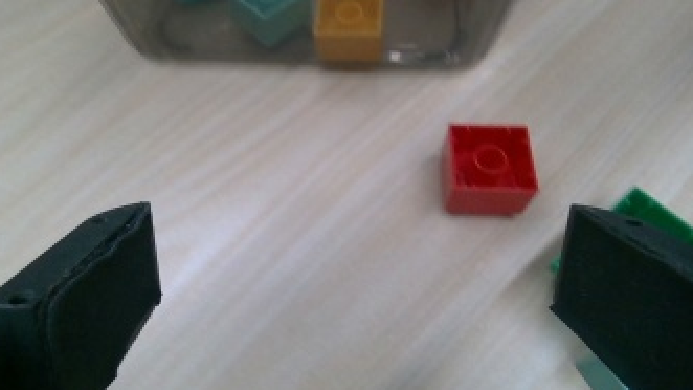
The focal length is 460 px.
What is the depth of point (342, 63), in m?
0.234
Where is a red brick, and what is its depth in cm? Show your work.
Position in the image: (490, 168)
Opposite edges: (489, 126), (489, 214)
Apparent size = 214 - 126 = 88 px
True size ≈ 3.6 cm
Distance = focal length * true size / apparent size = 460 * 3.6 / 88 = 18.8 cm
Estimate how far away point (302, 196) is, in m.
0.204
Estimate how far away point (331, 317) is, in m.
0.176
